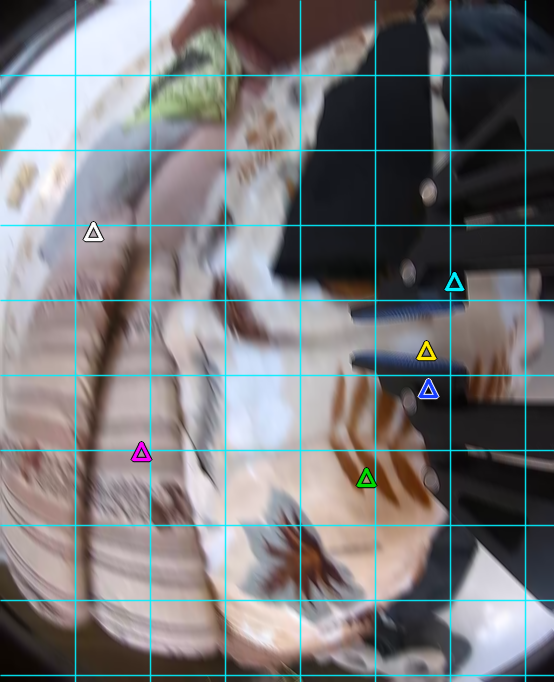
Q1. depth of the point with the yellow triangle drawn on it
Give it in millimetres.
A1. 124 mm

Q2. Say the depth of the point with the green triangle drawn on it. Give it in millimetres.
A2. 127 mm

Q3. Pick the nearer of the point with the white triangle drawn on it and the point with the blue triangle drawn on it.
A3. the point with the blue triangle drawn on it

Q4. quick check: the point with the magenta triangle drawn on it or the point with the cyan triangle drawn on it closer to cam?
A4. the point with the cyan triangle drawn on it

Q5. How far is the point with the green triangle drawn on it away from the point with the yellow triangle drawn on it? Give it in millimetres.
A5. 77 mm

